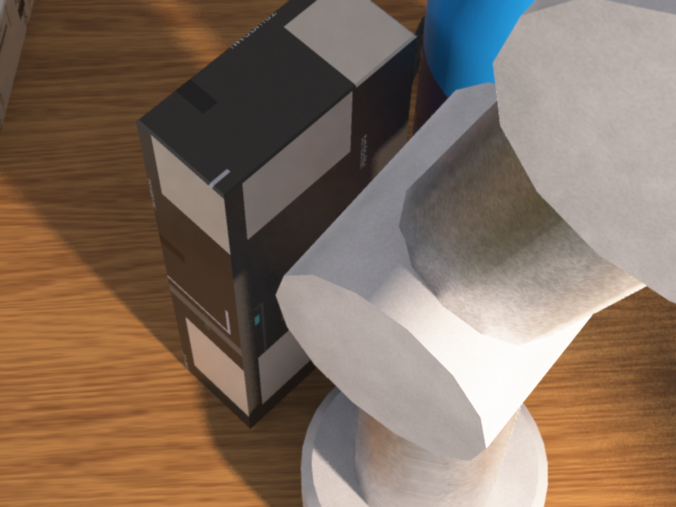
Prompt: Find the depth of the spot at pixel x=363, y=416.
Response: 46 centimeters

Prompt: Find the depth of the spot at pixel x=308, y=301.
Response: 37 centimeters

Prompt: Find the depth of the box @ x=269, y=179.
Response: 42 centimeters

